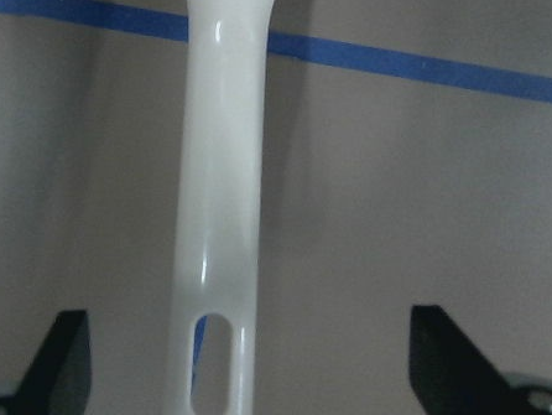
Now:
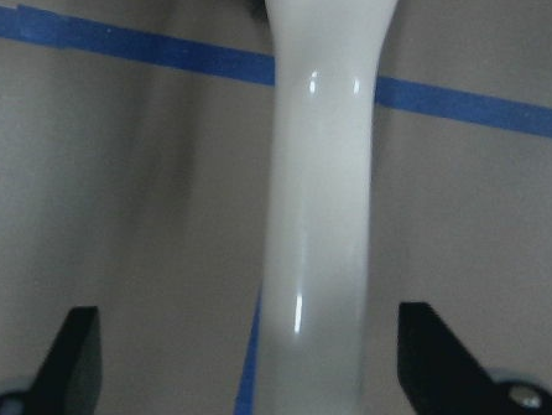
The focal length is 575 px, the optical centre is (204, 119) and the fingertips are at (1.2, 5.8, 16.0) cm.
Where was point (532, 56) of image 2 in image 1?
[427, 15]
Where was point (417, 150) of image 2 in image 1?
[331, 98]
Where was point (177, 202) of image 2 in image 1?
[125, 145]
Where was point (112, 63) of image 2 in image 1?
[66, 28]
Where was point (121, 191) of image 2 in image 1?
[77, 137]
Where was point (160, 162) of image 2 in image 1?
[109, 112]
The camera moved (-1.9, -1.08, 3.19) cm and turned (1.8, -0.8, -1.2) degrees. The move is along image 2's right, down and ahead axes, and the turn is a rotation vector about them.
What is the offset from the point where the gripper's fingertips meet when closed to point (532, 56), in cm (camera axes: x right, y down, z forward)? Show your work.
In image 1: (427, 15)
Lens distortion: small
Without the rotation = (427, 15) rotated by (-1.8, 0.8, 1.2) degrees = (437, 38)
Disparity in x = 437 - 532 = -95 px
Pixels from centre = 437 - 204 = 233 px
Depth = (focal length * move right - pixels from centre * move ahead) / disparity = (575 * (-1.9) - 233 * 3.19) / (-95) = (-1092.5 - 743.27) / (-95) = -1835.77 / (-95) = 19.3 cm
Right of the camera = (x - centre x) * depth / focal length = (532 - 204) * 19.3 / 575 = 11.0 cm
Down from the camera = (y - centre y) * depth / focal length = (56 - 119) * 19.3 / 575 = -2.1 cm
Offset = (right, down, depth) - fingertips = (11.0, -2.1, 19.3) - (1.2, 5.8, 16.0) = (9.8, -7.9, 3.3) cm
Between the fingers? no
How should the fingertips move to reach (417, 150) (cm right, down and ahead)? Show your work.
In image 1: (331, 98)
Lens distortion: small
Without the rotation = (331, 98) rotated by (-1.8, 0.8, 1.2) degrees = (340, 119)
Disparity in x = 340 - 417 = -77 px
Pixels from centre = 340 - 204 = 136 px
Depth = (focal length * move right - pixels from centre * move ahead) / disparity = (575 * (-1.9) - 136 * 3.19) / (-77) = (-1092.5 - 433.84) / (-77) = -1526.34 / (-77) = 19.8 cm
Right of the camera = (x - centre x) * depth / focal length = (417 - 204) * 19.8 / 575 = 7.3 cm
Down from the camera = (y - centre y) * depth / focal length = (150 - 119) * 19.8 / 575 = 1.1 cm
Offset = (right, down, depth) - fingertips = (7.3, 1.1, 19.8) - (1.2, 5.8, 16.0) = (6.1, -4.7, 3.8) cm
Between the fingers? no
